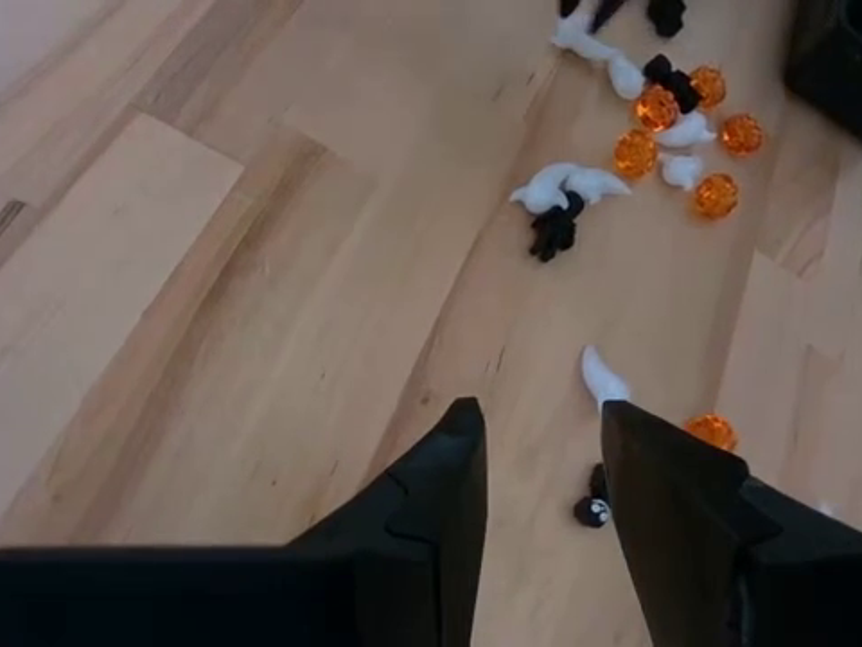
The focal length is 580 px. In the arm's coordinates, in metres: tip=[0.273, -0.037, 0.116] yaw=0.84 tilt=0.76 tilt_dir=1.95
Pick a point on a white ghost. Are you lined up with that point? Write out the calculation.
White ghost: at (690, 132)
Spot straight below the gripper: (402, 476)
Offset right in the picture ≈ 0.139 m
Offset up in the picture ≈ 0.178 m
Picture right, in the arm's axes = (cos(yaw), sin(yaw)) = (cos(0.84), sin(0.84)) = (0.667, 0.745)
Picture up, in the arm's axes = (-sin(yaw), cos(yaw)) = (-0.745, 0.667)
Move = offset right · picture right + offset up · picture up = 0.139 · (0.667, 0.745) + 0.178 · (-0.745, 0.667) = (-0.040, 0.222) m
Goal = tip + move = (0.273, -0.037) + (-0.040, 0.222) = (0.233, 0.185) m
Length of the move = √((-0.040)² + 0.222²) = 0.226 m
Lined up (within 0.02 m)? 0.226 ≥ 0.02, so no
